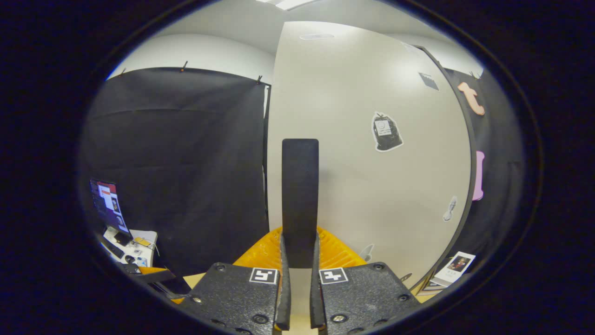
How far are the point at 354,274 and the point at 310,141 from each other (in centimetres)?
11.5

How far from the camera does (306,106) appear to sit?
0.18 m

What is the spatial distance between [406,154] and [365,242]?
5.47 inches

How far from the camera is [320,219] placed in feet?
0.57

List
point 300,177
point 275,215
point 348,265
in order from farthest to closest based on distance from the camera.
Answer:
point 275,215 > point 300,177 > point 348,265

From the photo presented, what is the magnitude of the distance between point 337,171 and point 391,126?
0.321 ft

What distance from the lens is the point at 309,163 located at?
0.405 ft

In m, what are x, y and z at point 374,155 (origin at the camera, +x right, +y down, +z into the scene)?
(0.090, -0.021, 0.159)

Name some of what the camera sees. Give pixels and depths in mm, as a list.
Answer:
- dark vertical handle (300, 195): 127 mm

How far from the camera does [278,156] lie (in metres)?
0.18

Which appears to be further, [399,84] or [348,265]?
[399,84]

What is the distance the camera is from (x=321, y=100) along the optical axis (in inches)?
7.09

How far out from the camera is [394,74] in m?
0.14

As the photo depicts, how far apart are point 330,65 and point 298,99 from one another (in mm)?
90

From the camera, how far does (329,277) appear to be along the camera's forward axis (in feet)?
0.19

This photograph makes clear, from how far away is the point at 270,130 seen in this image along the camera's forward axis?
18.5 centimetres

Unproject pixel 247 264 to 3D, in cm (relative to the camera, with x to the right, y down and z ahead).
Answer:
(-3.3, 7.0, 7.7)

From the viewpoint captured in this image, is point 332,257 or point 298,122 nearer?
point 332,257
